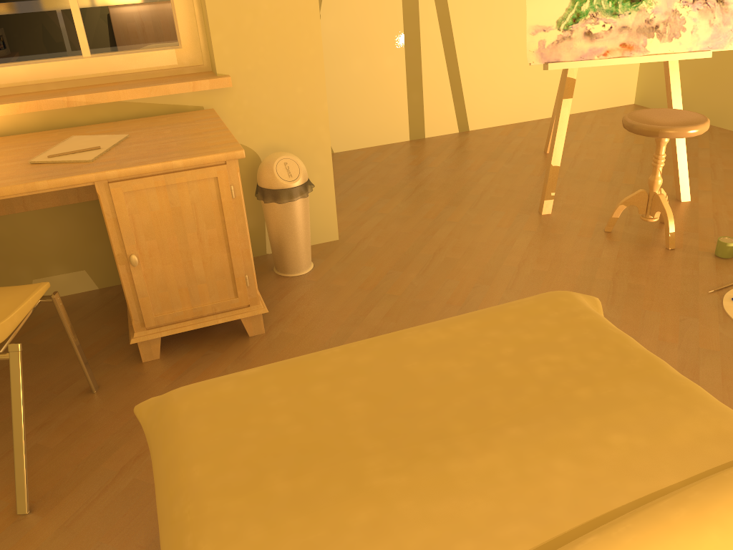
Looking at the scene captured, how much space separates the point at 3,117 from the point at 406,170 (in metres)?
2.29

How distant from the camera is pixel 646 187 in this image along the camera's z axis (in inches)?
139

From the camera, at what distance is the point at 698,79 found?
4535 mm

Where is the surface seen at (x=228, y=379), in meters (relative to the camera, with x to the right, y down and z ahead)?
(-0.32, 0.24, 1.46)

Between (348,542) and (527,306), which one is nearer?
(348,542)

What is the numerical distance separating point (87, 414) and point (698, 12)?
3128 mm

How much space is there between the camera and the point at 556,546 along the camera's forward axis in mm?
1017

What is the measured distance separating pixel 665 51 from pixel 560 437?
2.49 meters

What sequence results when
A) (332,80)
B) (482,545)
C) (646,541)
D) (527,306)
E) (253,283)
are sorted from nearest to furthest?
(646,541) < (482,545) < (527,306) < (253,283) < (332,80)

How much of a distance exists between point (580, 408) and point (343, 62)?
11.1 ft

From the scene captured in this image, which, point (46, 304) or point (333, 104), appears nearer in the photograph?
point (46, 304)

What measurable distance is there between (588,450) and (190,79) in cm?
211

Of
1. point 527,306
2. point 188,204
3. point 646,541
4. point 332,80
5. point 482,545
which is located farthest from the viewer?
point 332,80

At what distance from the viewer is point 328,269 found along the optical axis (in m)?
2.86

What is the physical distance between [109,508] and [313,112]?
5.94ft

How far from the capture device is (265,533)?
1072mm

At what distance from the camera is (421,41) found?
14.2ft

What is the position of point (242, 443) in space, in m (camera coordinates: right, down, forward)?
(-0.25, 0.34, 1.27)

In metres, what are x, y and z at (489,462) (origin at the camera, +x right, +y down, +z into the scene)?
(0.23, 0.35, 1.19)

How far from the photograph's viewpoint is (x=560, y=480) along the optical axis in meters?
1.14

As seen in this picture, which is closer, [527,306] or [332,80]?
[527,306]

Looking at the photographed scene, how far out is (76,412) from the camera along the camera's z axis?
81.0 inches

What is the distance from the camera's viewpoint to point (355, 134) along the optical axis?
174 inches
